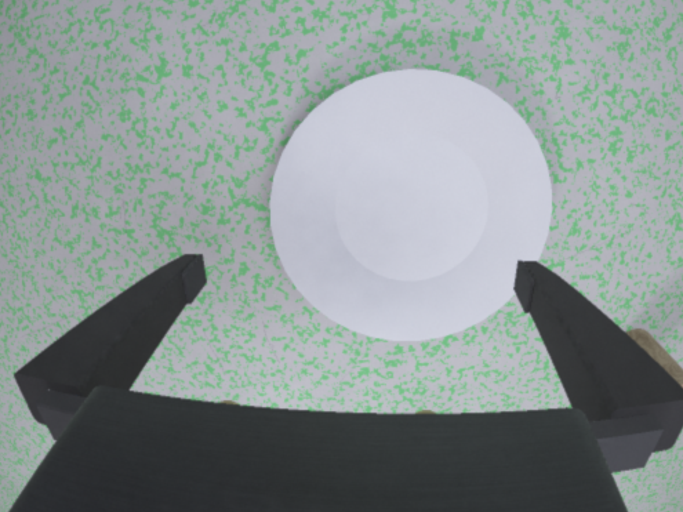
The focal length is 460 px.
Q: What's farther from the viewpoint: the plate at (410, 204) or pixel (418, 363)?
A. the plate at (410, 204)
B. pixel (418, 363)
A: B.
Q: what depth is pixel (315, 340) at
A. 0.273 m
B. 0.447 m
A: A.
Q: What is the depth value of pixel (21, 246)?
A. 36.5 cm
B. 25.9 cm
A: B.
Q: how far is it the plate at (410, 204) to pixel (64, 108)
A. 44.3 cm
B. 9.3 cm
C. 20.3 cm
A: C.
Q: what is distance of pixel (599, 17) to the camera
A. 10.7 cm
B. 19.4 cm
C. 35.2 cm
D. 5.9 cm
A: B.
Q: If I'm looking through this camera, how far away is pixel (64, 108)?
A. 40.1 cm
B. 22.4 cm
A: B.
